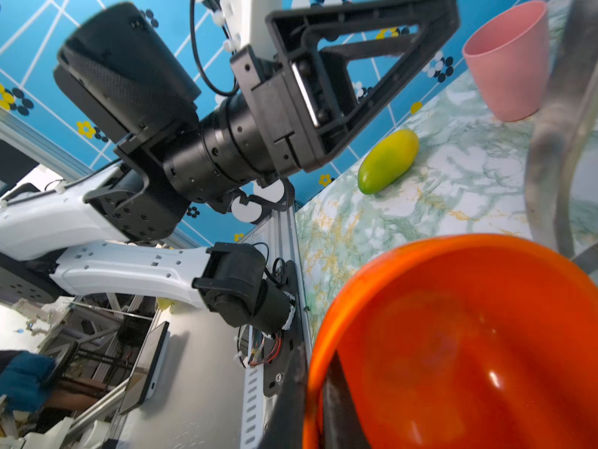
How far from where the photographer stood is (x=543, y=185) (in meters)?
0.134

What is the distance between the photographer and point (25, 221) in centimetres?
25.9

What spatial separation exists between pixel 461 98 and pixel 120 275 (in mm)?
576

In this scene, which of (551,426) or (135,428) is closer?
(551,426)

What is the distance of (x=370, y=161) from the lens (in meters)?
0.408

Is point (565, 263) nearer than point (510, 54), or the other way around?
point (565, 263)

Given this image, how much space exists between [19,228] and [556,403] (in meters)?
0.429

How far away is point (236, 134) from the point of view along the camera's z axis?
17.4 centimetres

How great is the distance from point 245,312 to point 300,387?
0.259 m

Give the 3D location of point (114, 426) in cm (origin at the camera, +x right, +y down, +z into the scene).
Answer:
(-38.2, 38.9, 53.2)

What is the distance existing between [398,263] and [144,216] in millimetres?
224

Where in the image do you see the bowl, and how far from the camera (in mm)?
(474, 350), 115 mm

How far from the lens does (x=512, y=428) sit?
104mm

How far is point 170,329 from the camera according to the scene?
655mm

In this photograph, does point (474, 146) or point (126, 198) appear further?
point (474, 146)

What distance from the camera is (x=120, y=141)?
0.191 m

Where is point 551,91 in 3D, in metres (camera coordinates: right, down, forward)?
(0.118, -0.058, 0.114)

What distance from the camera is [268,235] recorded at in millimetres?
612
